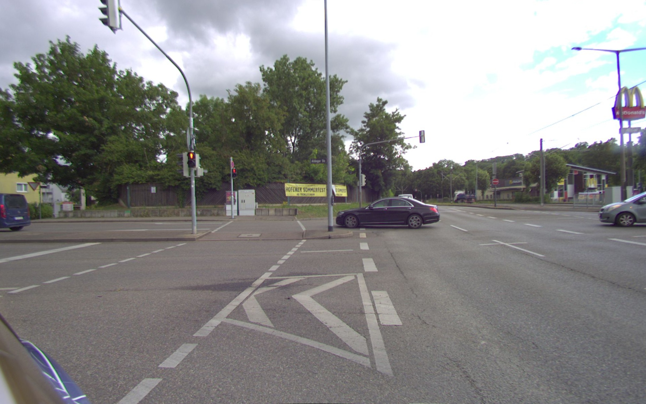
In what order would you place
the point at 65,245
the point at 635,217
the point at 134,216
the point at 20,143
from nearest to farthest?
the point at 65,245 < the point at 635,217 < the point at 134,216 < the point at 20,143

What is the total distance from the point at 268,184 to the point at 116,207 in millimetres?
11609

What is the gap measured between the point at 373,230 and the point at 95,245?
1113cm

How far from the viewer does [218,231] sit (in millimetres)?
15691

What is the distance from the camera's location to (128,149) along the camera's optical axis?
25030 millimetres

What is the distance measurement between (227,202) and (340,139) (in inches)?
585

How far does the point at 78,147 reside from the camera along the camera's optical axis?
2636 centimetres

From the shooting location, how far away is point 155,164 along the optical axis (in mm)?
24656

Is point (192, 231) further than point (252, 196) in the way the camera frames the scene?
No

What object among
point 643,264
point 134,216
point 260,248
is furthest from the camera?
point 134,216

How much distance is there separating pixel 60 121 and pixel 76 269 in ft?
83.9

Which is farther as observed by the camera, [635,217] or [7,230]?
[7,230]

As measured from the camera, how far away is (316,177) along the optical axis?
91.9 feet

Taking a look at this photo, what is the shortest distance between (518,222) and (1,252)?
21.7 meters

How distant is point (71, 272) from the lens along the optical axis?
7330mm

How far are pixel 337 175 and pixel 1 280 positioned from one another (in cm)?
2556

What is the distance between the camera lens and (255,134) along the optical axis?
29.4m

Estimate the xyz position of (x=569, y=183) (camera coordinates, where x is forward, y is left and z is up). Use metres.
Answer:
(73.60, -55.09, 3.74)

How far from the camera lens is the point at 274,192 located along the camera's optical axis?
26.6 metres

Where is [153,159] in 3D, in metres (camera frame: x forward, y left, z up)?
(26.37, 12.93, 3.20)

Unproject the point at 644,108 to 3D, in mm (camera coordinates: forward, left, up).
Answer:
(43708, -42502, 11716)

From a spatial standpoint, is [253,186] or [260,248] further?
[253,186]

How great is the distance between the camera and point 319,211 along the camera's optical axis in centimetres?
2578
